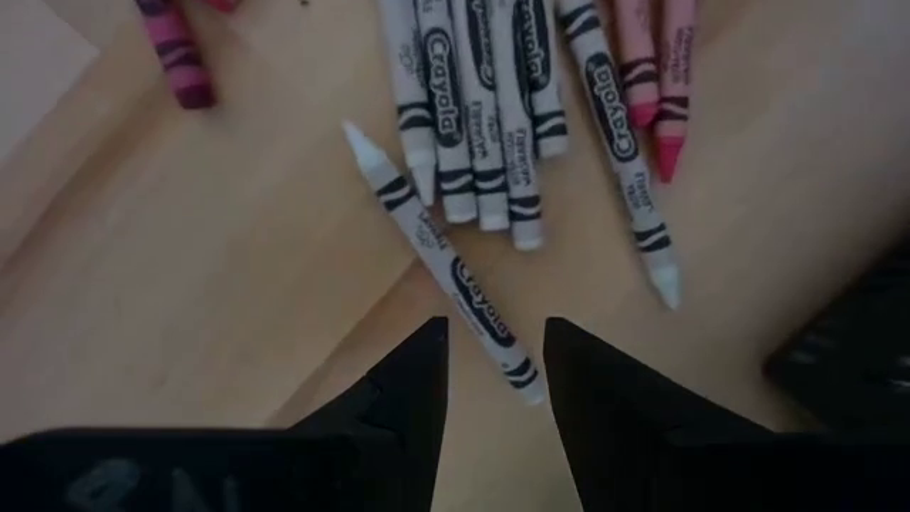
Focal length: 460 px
<question>In OpenGL-style texture coordinates with v = 0 at the bottom of the image, which has the greater v, the silvery grey crayon at <390, 185> or the dark red crayon at <181, 68>?</question>
<answer>The dark red crayon</answer>
<question>To bring the silvery grey crayon at <390, 185> into the middle of the view after focusing on the dark red crayon at <181, 68>, should I tell the operator to pan right or left?</question>
<answer>Right</answer>
<question>Suppose the robot picks up the dark red crayon at <181, 68>, then the silvery grey crayon at <390, 185>. Which way does its hand move between the picks, left or right?</question>
<answer>Right</answer>
<question>Tearing strips off a print of this image starting at its bottom, which of the dark red crayon at <181, 68> or the silvery grey crayon at <390, 185> is torn away first?</question>
<answer>The silvery grey crayon</answer>
